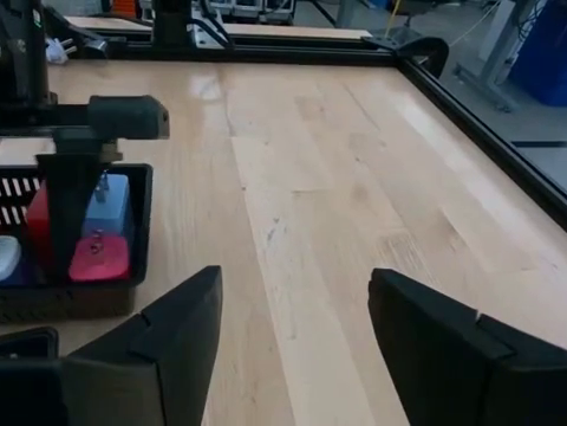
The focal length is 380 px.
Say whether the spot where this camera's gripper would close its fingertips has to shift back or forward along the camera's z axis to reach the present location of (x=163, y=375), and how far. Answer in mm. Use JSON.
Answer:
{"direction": "back", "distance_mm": 51}

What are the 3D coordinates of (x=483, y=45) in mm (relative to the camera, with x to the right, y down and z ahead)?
(1670, -1403, 3304)

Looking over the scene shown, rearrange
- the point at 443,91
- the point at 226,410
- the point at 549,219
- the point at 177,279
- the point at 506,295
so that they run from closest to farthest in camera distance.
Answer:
the point at 226,410
the point at 177,279
the point at 506,295
the point at 549,219
the point at 443,91

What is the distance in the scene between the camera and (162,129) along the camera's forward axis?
0.186m

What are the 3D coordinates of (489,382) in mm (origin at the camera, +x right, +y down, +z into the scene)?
(31, 26, 60)

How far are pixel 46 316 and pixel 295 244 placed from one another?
184mm

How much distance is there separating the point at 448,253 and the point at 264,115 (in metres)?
0.263

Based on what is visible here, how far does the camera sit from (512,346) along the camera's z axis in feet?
0.209

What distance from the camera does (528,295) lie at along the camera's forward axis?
31.0 centimetres

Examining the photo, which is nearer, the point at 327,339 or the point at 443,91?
the point at 327,339

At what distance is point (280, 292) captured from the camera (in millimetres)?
276

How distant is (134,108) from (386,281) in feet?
0.464

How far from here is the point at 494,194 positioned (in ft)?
1.348

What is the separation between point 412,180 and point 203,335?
36.4cm

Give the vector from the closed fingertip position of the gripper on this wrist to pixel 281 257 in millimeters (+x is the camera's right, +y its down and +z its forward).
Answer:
(-5, 16, 192)

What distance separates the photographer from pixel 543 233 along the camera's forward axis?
14.67 inches

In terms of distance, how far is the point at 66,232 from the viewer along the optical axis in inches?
7.99

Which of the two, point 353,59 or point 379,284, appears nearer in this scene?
point 379,284

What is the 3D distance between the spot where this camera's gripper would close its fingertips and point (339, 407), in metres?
0.149

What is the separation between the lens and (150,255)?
0.930ft

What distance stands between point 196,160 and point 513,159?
349mm

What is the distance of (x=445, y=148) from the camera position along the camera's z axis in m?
0.470

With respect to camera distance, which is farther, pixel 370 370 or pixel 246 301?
pixel 246 301

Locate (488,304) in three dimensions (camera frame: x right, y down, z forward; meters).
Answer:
(0.153, 0.069, 0.297)

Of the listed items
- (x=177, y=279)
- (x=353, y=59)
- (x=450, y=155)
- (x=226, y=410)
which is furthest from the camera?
(x=353, y=59)

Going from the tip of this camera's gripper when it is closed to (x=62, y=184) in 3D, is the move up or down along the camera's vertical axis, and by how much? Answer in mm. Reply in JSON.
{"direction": "up", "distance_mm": 34}

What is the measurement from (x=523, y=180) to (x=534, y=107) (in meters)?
3.008
